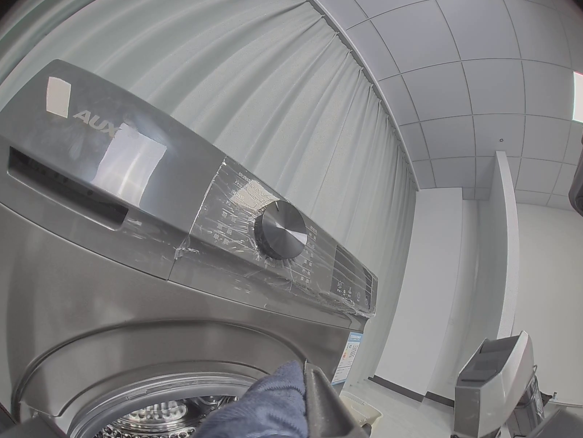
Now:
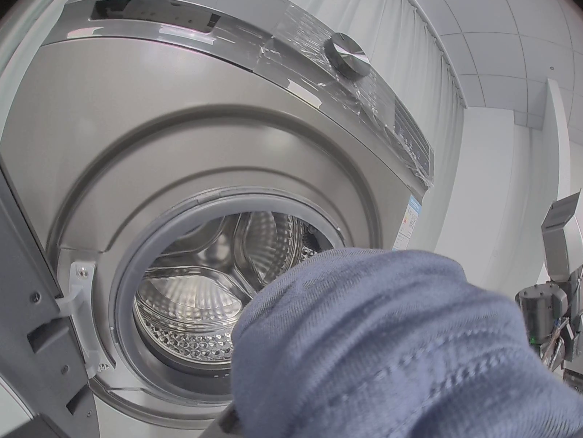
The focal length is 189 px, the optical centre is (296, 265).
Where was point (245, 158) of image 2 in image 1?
[169, 356]
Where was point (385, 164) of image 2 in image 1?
[319, 322]
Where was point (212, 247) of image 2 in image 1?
hidden
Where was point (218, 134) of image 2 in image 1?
[141, 339]
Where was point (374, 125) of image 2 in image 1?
[307, 294]
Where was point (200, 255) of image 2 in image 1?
hidden
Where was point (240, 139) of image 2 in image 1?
[163, 341]
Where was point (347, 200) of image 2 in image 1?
[277, 364]
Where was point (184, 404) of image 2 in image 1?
out of view
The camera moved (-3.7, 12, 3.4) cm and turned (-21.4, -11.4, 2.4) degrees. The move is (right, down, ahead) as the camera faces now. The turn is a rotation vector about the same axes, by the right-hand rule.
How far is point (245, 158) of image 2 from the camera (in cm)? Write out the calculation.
Same point in image 1: (169, 356)
Lens distortion: too large to triangulate
Estimated depth ≈ 15.0 cm
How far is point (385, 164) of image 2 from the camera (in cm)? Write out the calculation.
Same point in image 1: (319, 322)
Lens distortion: too large to triangulate
Estimated depth ≈ 22.7 cm
